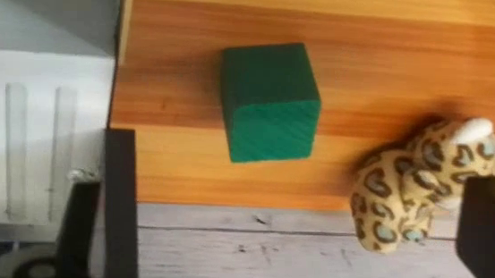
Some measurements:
**Question:** Along the image's horizontal, which way should someone push the leopard-print toy seen at (383, 199) to move it toward the green block seen at (271, 101), left or right?
**Answer:** left

**Question:** Shifting the green block seen at (271, 101) which way, right or left in the camera view, would widen the horizontal gap between it and the leopard-print toy seen at (383, 199)?
**Answer:** left

